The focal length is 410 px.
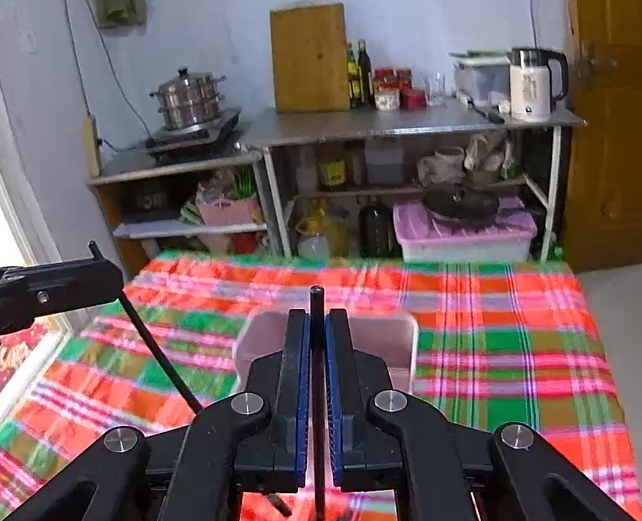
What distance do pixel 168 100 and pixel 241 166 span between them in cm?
38.8

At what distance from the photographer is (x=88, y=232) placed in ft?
4.663

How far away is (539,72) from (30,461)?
1.512 metres

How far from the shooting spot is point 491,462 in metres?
0.067

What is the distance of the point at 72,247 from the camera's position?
1345mm

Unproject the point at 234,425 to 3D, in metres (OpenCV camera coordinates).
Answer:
(-0.016, 0.032, 0.073)

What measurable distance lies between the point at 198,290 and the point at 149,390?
0.727 ft

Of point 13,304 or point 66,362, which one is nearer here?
point 13,304

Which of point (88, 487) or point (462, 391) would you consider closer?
point (88, 487)

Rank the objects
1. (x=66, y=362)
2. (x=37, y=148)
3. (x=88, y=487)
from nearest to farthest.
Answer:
(x=88, y=487) < (x=66, y=362) < (x=37, y=148)

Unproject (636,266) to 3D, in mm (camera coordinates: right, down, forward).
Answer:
(1477, 71, 1487)

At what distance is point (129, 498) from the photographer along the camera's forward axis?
0.186 feet

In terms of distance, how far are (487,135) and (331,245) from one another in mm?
805

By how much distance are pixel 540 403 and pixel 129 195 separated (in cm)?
166.7

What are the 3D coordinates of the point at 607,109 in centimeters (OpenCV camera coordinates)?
(107.5, -52.6, 115.6)

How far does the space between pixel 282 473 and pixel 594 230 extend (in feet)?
5.906

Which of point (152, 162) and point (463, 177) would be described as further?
point (463, 177)

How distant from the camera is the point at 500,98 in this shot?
4.222ft

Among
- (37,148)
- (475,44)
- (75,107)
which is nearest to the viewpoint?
(37,148)

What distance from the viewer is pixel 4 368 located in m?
1.426

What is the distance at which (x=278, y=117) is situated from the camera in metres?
1.564

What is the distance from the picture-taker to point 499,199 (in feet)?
4.802

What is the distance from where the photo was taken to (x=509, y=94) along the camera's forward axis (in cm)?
127.4
